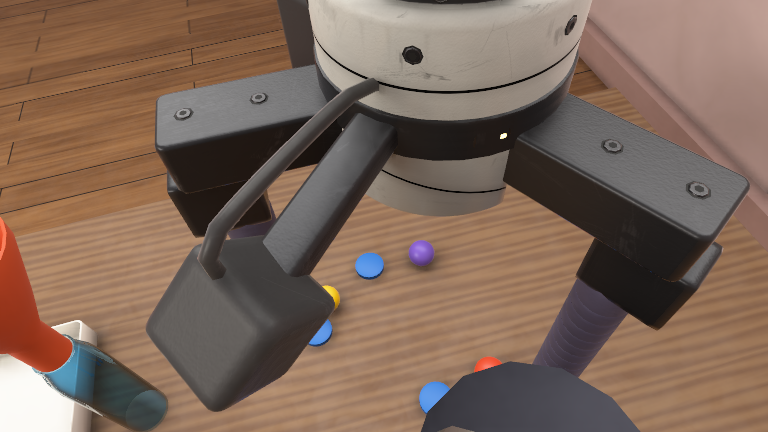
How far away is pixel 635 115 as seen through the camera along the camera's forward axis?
919 millimetres

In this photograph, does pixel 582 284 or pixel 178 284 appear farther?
pixel 582 284

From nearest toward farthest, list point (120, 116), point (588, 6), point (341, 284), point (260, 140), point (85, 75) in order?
point (588, 6) → point (260, 140) → point (341, 284) → point (120, 116) → point (85, 75)

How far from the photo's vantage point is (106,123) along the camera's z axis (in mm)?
2142

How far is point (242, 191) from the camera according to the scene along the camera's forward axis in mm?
82

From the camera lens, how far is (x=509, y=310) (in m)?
0.698

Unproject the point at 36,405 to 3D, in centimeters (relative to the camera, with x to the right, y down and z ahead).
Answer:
(-46.9, 25.6, 65.3)

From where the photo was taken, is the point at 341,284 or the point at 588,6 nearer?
the point at 588,6

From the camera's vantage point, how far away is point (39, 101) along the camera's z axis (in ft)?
7.429

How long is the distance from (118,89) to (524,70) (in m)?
2.593

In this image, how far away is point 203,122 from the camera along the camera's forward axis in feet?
0.407

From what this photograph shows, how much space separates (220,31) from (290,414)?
237.1cm

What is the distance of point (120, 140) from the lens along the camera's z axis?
207.1 cm

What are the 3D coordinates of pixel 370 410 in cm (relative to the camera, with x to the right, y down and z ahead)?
(-1.7, 25.2, 62.6)

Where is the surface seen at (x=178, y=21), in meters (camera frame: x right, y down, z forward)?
(-1.107, -1.047, 2.608)

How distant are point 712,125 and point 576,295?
75.30 inches

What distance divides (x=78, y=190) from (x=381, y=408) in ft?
5.886

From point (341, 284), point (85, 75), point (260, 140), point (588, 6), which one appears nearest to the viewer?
point (588, 6)

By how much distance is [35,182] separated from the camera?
1.952 meters

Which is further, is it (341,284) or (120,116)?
(120,116)

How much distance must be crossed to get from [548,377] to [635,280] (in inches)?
1.28

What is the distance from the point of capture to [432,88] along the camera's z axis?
0.102 m

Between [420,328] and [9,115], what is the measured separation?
7.923ft
